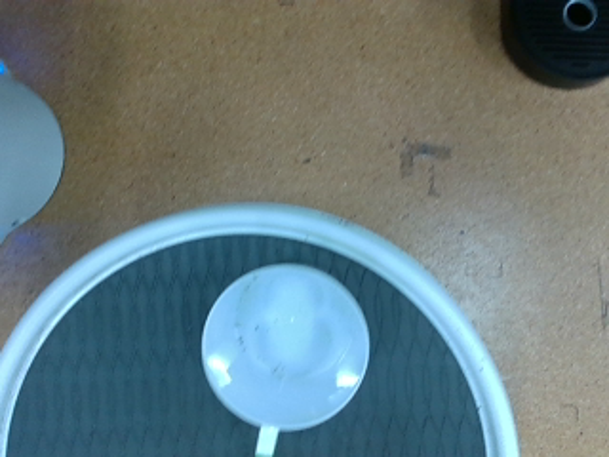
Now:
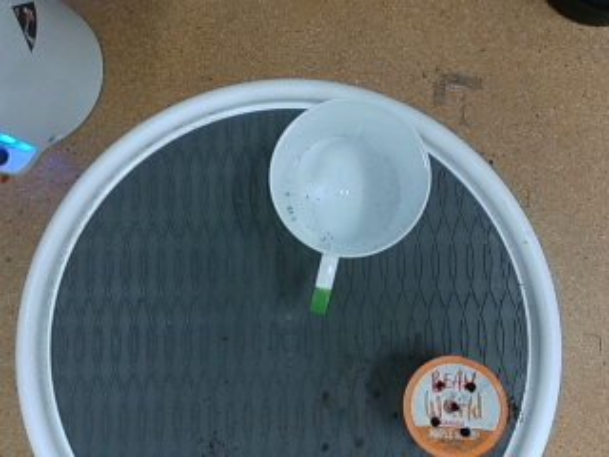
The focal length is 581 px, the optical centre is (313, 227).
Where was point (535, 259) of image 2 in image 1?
[491, 386]
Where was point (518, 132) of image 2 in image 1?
[489, 201]
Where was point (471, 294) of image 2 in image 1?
[428, 417]
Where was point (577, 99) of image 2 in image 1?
[549, 166]
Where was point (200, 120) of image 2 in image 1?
[147, 247]
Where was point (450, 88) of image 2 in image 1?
[417, 158]
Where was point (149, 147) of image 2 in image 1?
[95, 277]
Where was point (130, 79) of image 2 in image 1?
[92, 157]
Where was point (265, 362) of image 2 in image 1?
out of view
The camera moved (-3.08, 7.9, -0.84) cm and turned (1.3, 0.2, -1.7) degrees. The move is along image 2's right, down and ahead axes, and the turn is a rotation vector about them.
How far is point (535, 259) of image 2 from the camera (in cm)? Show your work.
Same point in image 1: (491, 386)
Lens distortion: small
With the camera's turn undone = (491, 386) rotated by (-1.3, -0.2, 1.7) degrees = (485, 405)
Shift in y = 405 - 259 = 146 px
Pixels from centre = 405 - 227 = 178 px
Depth = (focal length * move down - pixels from centre * move ahead) / shift = (581 * 7.9 - 178 * (-0.84)) / 146 = (4589.9 - (-149.52)) / 146 = 4739.42 / 146 = 32.5 cm
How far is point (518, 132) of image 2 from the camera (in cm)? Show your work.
Same point in image 1: (489, 201)
Lens distortion: small
With the camera's turn undone = (489, 201) rotated by (-1.3, -0.2, 1.7) degrees = (487, 219)
Shift in y = 219 - 132 = 87 px
Pixels from centre = 219 - 227 = -8 px
Depth = (focal length * move down - pixels from centre * move ahead) / shift = (581 * 7.9 - (-8) * (-0.84)) / 87 = (4589.9 - 6.72) / 87 = 4583.18 / 87 = 52.7 cm
